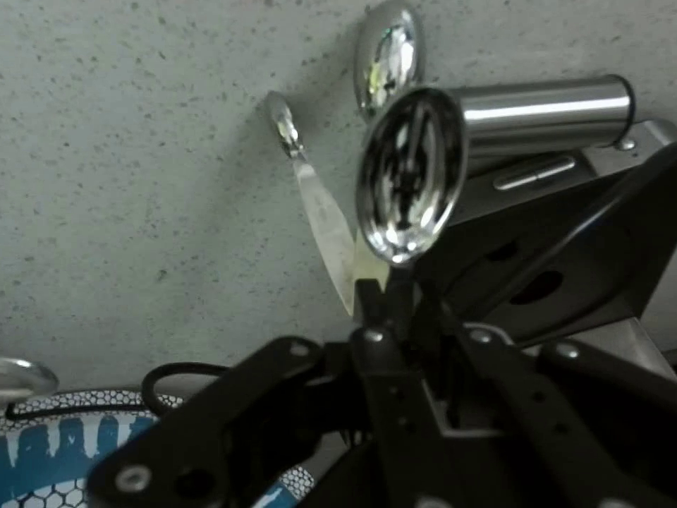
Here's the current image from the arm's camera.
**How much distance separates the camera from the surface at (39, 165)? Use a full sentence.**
The camera sees the surface at (39, 165) at a depth of 21.5 centimeters.

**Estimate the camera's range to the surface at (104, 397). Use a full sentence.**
In this image, the depth of the surface at (104, 397) is roughly 36.8 centimeters.

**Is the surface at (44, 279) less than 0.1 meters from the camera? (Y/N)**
N

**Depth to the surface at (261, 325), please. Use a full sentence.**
The distance between the lens and the surface at (261, 325) is 35.3 centimeters.

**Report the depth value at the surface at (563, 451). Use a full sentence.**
The distance between the lens and the surface at (563, 451) is 8.4 centimeters.

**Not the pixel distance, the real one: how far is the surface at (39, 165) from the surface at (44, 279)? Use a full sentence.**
The vector from the surface at (39, 165) to the surface at (44, 279) has a length of 8.2 centimeters.

